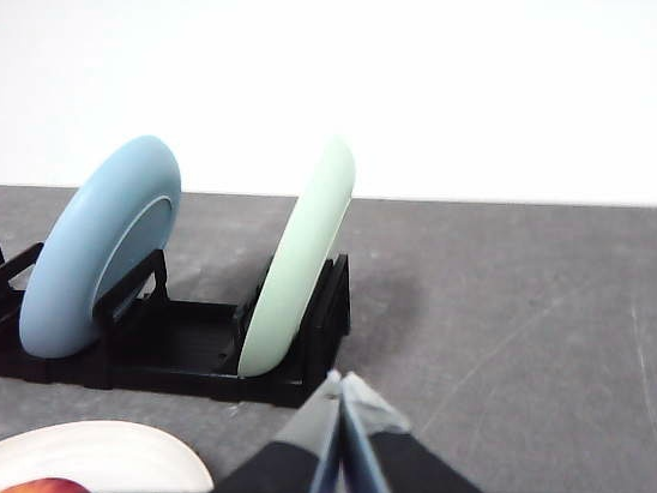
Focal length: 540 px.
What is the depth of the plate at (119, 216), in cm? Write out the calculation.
Physical size ≈ 18.4 cm
Edges: (25, 349), (170, 150)
Size in the image = √((170 − 25)² + (349 − 150)²) = 246 px
Distance from the camera = focal length × physical size / size in the image = 540 × 18.4 / 246 = 40.4 cm
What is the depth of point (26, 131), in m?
0.87
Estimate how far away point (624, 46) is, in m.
0.68
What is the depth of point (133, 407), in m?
0.42
